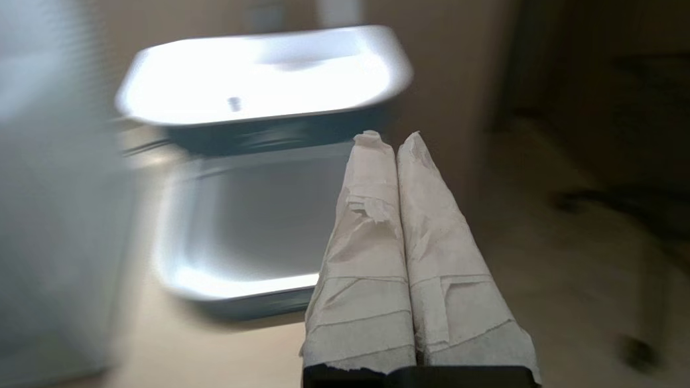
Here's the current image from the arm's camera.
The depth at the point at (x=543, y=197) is 78 in.
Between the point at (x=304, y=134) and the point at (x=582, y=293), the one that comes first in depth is the point at (x=304, y=134).
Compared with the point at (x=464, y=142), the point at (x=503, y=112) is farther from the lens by 45 in.
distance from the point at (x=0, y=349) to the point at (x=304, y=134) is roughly 16 in
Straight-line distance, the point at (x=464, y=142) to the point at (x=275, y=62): 29 in.
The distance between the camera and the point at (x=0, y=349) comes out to 19 in.
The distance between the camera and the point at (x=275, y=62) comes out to 23 in.
